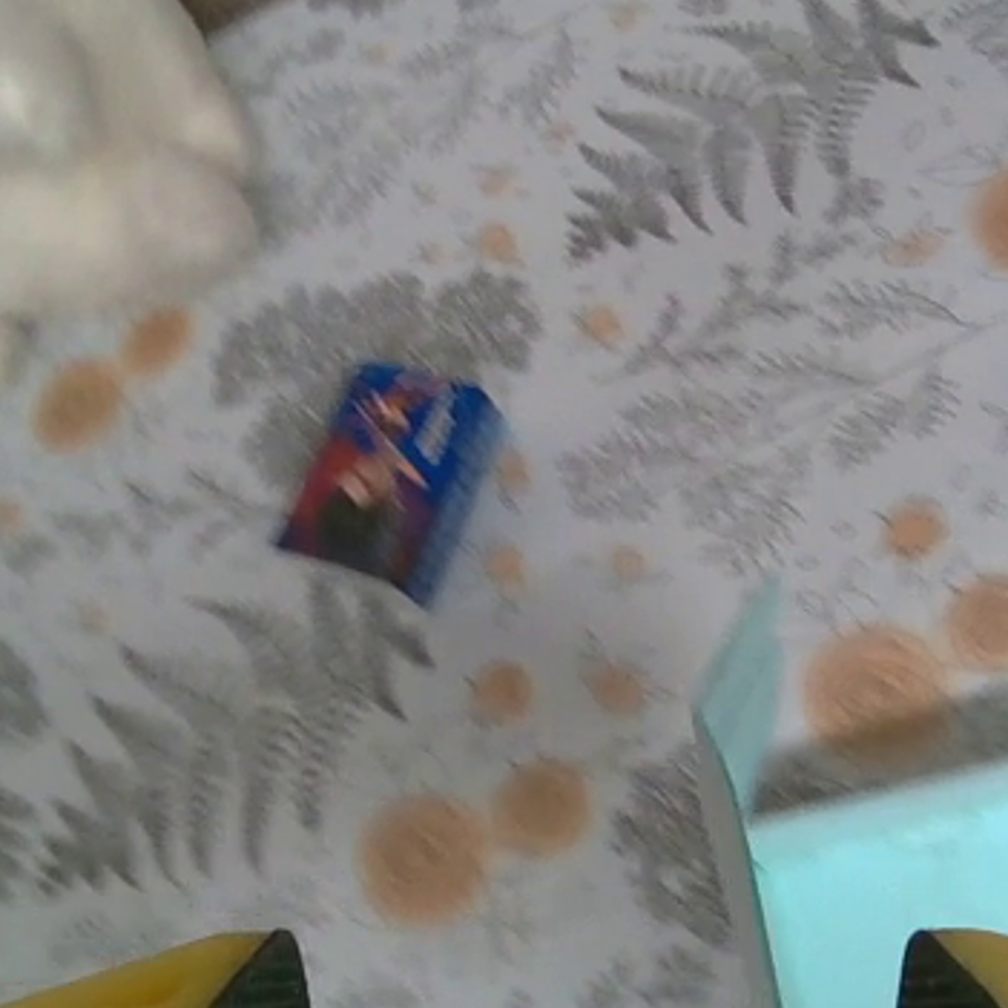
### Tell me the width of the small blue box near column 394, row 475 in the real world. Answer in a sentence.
The real-world width of the small blue box near column 394, row 475 is close to 5.4 centimetres.

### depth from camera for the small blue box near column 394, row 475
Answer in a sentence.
The small blue box near column 394, row 475 has a depth from the camera of 36.3 centimetres.

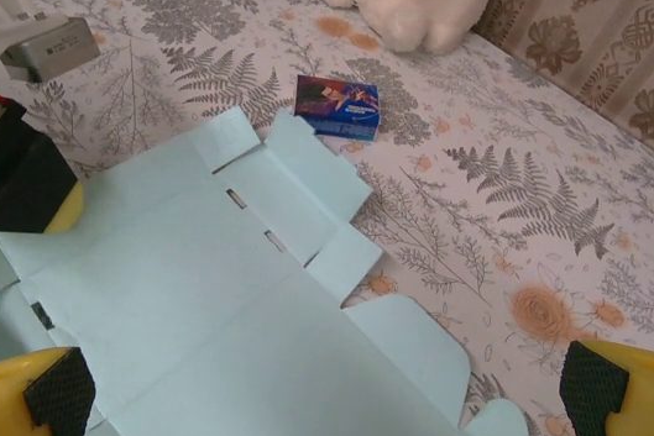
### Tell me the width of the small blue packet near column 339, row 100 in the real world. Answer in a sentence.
The real-world width of the small blue packet near column 339, row 100 is close to 7.3 centimetres.

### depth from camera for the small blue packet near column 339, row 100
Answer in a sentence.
The small blue packet near column 339, row 100 has a depth from the camera of 41.8 centimetres.

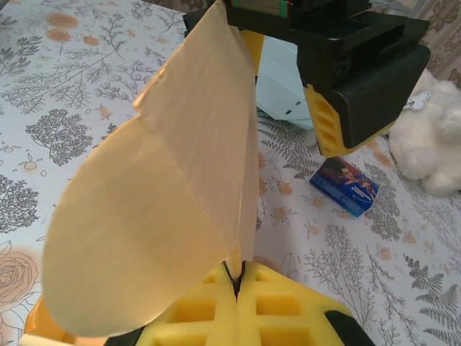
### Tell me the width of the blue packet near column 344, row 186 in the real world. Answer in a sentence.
The real-world width of the blue packet near column 344, row 186 is close to 5.1 centimetres.

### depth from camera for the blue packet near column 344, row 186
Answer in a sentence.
The blue packet near column 344, row 186 has a depth from the camera of 32.9 centimetres.

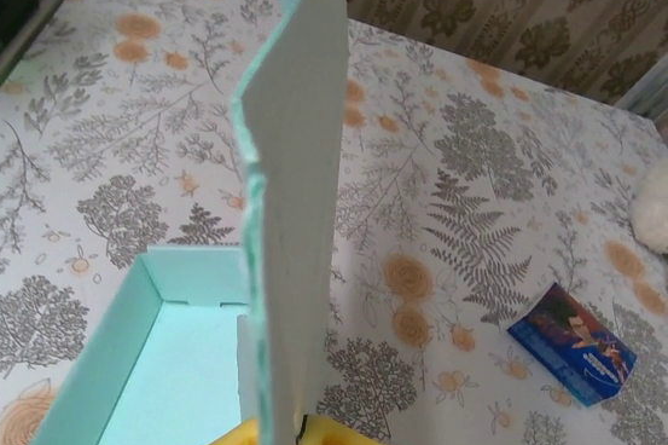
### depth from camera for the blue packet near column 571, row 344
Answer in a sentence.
The blue packet near column 571, row 344 has a depth from the camera of 31.7 centimetres.

